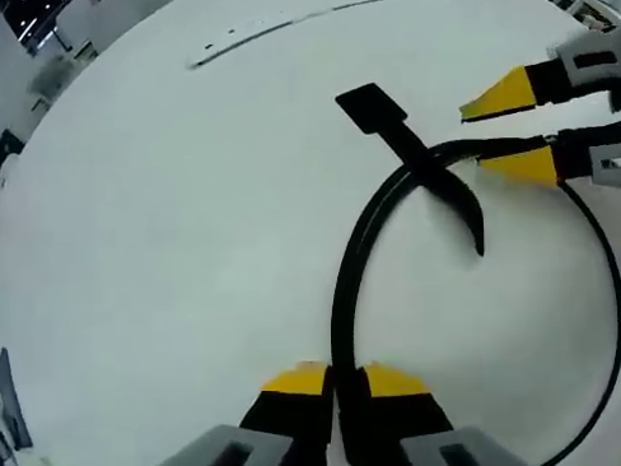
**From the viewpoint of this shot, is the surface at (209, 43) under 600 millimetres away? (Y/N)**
Y

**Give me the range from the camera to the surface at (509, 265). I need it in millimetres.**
About 115 millimetres

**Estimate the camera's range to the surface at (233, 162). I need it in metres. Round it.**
About 0.17 metres

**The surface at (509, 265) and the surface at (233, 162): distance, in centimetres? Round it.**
About 18 centimetres

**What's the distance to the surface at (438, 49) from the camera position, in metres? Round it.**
About 0.18 metres

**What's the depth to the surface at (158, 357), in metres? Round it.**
About 0.14 metres

